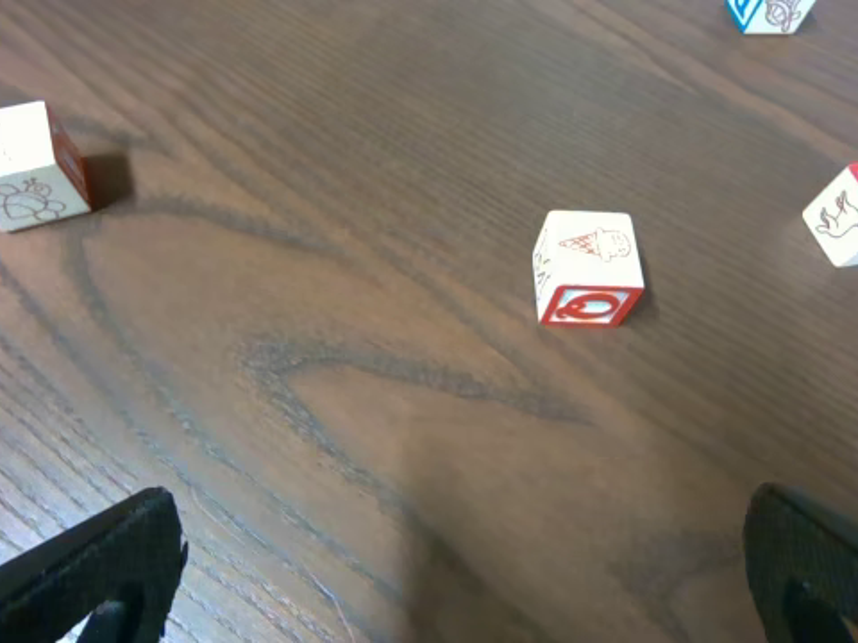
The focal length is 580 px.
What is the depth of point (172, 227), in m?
0.217
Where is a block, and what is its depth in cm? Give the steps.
Location: (13, 152)
Edges: (4, 107), (28, 226)
Size in the image = sqrt((28 - 4)^2 + (226 - 107)^2) = 121 px
Physical size: about 4.1 cm
Depth = focal length * physical size / size in the image = 580 * 4.1 / 121 = 19.7 cm
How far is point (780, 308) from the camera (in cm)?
22.5
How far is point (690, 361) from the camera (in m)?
0.210
